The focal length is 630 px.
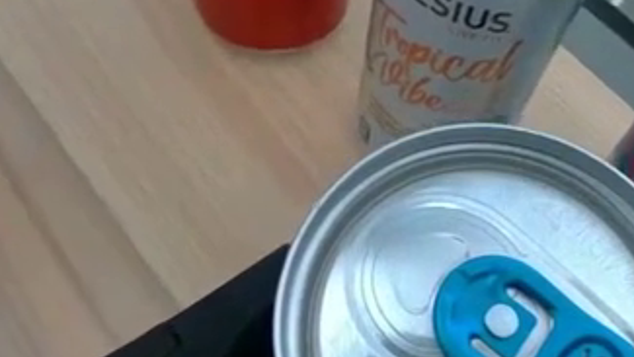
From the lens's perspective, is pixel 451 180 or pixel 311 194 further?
pixel 311 194

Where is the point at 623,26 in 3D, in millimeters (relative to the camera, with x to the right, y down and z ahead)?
(767, -381, 1481)

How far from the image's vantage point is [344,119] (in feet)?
0.836

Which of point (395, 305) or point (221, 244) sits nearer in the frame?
point (395, 305)

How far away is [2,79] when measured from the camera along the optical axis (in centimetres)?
31.4

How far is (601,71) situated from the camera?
1.405m

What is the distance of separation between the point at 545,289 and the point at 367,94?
0.150 m

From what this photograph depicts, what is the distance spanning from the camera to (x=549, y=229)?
0.257 ft

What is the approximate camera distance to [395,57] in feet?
0.598

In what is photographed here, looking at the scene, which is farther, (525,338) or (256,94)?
(256,94)

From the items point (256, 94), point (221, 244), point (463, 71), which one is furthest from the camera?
point (256, 94)

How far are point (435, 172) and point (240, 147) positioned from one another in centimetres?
17.2

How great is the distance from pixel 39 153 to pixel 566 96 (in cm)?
23.2

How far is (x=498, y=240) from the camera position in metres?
0.077

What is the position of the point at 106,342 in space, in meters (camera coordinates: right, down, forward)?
(-0.078, 0.062, 0.255)

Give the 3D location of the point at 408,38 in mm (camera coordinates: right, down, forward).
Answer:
(26, -39, 172)

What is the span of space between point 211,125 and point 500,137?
0.183 meters

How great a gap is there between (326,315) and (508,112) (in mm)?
135

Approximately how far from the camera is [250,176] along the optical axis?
0.241 m

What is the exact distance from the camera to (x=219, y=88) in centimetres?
26.0

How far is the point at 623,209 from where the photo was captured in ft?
0.257

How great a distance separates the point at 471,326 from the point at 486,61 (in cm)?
11.0

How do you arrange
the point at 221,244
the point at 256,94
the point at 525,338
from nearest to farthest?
the point at 525,338 → the point at 221,244 → the point at 256,94
